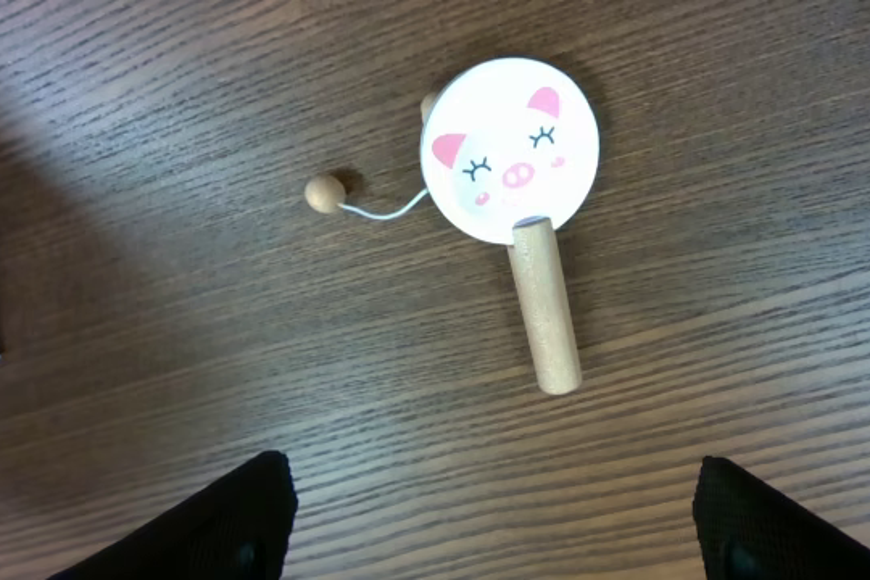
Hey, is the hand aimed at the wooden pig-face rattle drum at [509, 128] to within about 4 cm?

nope

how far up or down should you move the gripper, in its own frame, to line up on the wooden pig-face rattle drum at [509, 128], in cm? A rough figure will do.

up: 5 cm

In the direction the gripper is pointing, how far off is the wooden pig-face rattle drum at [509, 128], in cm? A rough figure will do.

7 cm

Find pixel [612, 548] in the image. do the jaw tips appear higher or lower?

higher

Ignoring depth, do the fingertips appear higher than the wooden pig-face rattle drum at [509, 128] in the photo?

nope

